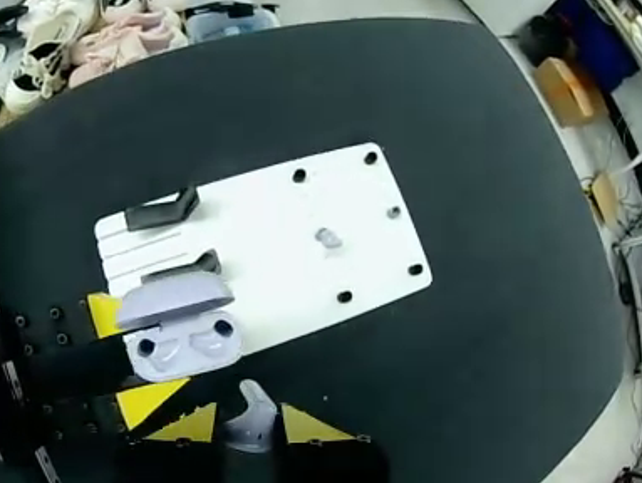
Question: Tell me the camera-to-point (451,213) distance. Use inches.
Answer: 15.2 inches.

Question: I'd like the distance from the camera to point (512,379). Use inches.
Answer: I'd estimate 14.4 inches.

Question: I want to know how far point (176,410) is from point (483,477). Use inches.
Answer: Somewhere around 14.5 inches.

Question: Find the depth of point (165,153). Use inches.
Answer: I'd estimate 12.7 inches.

